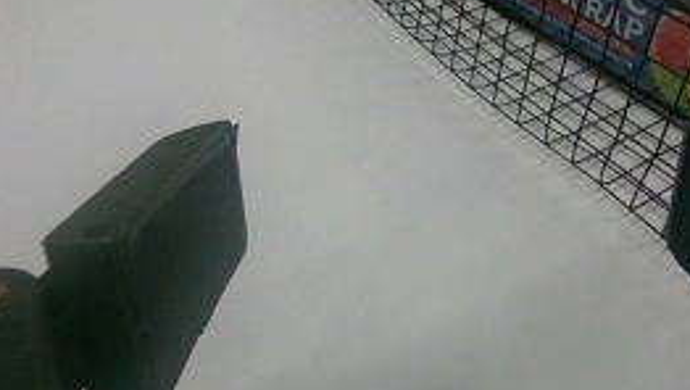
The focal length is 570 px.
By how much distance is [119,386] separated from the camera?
7.9 centimetres

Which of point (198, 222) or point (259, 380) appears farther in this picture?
point (259, 380)

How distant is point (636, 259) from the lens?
0.559 ft

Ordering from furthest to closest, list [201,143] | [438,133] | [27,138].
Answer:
[27,138] > [438,133] > [201,143]

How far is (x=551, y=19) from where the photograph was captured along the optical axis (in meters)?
0.245

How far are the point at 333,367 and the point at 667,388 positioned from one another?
8.9cm

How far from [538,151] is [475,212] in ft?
0.131

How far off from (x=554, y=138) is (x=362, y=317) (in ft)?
0.342

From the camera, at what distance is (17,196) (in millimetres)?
218

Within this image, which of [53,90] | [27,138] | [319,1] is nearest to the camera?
[27,138]

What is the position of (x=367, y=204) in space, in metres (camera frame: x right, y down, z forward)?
(0.008, 0.003, 0.199)

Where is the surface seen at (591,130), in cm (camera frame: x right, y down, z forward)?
(9.7, -2.5, 21.3)

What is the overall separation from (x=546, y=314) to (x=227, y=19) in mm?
215

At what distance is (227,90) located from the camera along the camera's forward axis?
0.828ft

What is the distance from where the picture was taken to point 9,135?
0.243 meters

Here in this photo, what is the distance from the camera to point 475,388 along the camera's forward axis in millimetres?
150

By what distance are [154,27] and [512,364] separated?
0.236 metres

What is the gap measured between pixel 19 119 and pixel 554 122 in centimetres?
21.6

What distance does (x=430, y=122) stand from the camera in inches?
8.88

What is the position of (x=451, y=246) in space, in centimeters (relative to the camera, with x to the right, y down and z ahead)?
(3.5, 1.6, 18.2)

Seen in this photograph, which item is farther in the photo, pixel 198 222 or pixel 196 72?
pixel 196 72

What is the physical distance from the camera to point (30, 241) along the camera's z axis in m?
0.202

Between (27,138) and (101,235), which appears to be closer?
(101,235)
